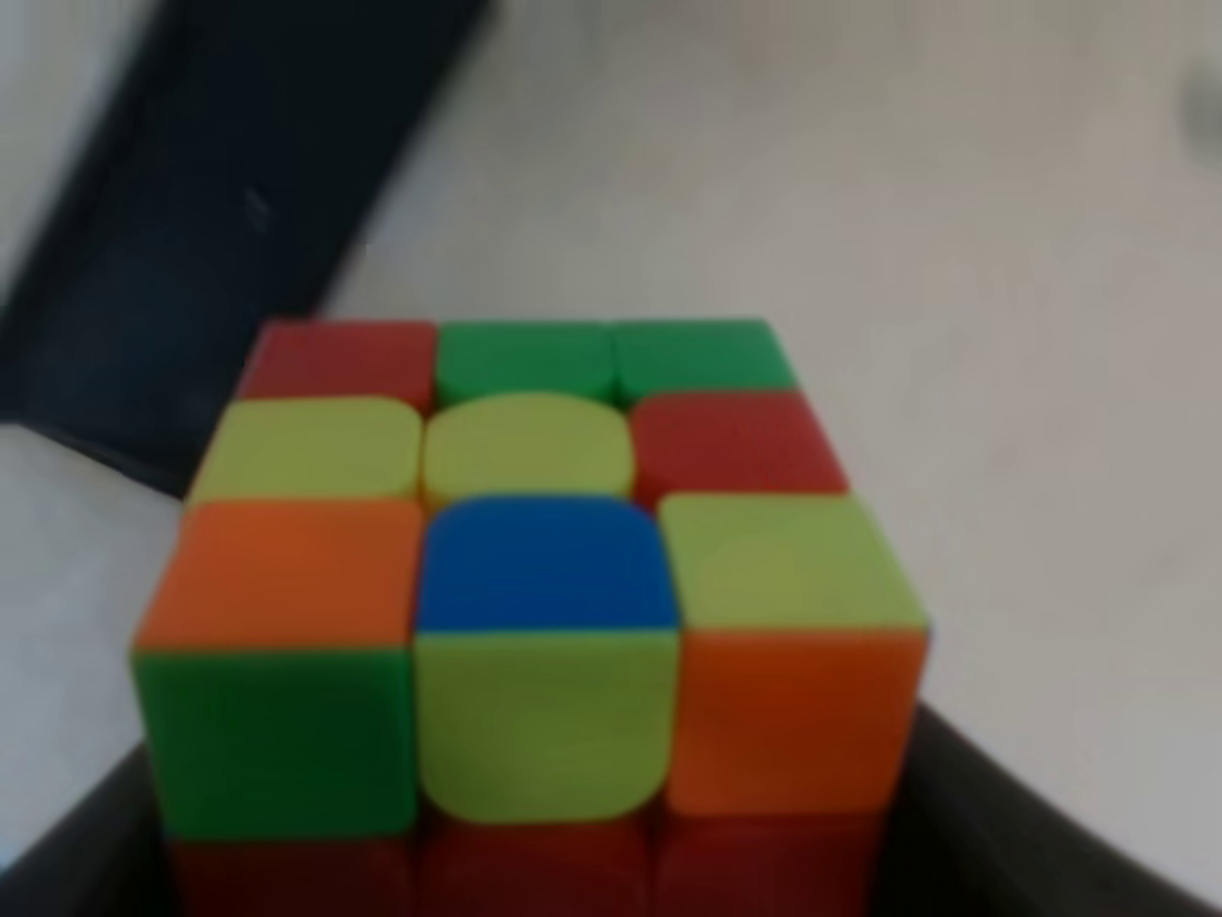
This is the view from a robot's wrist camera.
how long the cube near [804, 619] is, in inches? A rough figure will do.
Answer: 1 inch
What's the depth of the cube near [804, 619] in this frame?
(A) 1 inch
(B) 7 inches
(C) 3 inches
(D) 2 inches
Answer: (C)
